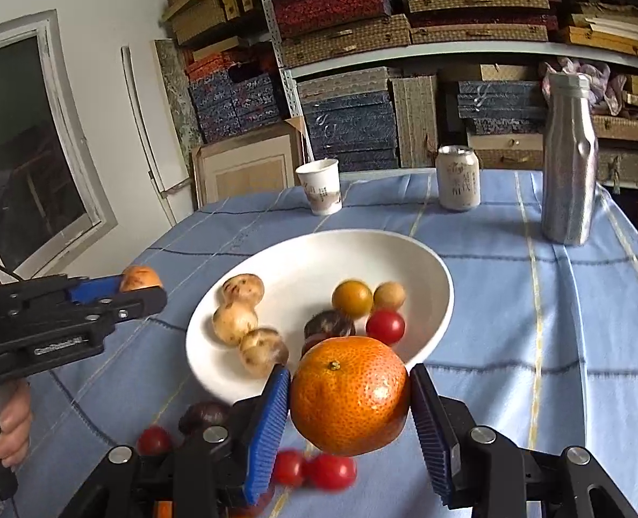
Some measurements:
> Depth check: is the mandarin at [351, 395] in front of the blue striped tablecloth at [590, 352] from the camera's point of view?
Yes.
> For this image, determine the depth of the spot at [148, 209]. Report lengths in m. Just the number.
1.473
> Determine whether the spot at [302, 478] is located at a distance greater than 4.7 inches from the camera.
Yes.
